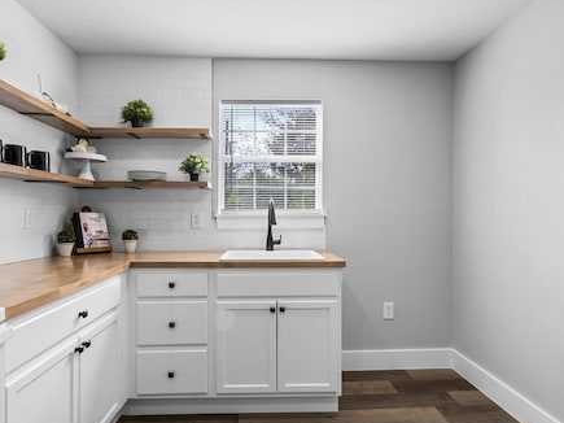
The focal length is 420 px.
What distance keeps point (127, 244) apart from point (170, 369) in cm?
97

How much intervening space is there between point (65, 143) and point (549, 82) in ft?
9.83

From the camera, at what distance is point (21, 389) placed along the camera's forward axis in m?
1.38

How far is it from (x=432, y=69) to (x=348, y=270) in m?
1.69

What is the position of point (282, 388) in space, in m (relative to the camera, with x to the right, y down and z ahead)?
(0.00, 1.05, 2.50)

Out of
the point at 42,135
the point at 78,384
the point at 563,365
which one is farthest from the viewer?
the point at 42,135

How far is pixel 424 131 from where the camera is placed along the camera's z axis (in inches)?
130

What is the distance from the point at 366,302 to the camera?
3.27m

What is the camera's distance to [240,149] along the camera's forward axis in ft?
10.7

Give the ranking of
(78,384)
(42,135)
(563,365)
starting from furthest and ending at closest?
(42,135) > (563,365) > (78,384)

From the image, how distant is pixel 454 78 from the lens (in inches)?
130

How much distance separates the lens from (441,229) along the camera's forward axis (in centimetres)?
333

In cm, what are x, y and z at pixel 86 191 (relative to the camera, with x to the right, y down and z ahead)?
(-146, -15, 311)

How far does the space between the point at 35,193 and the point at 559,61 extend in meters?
2.99

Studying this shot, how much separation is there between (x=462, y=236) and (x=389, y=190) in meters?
0.63

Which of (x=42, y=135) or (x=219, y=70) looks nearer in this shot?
(x=42, y=135)

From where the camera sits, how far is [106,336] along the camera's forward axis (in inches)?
84.3

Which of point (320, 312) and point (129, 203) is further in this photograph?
point (129, 203)

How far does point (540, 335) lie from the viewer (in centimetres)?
233

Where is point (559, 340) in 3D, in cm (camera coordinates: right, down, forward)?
(140, 65, 218)

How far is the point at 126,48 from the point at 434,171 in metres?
2.47

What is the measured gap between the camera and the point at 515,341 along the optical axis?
8.35 feet

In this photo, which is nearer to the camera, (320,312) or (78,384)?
(78,384)
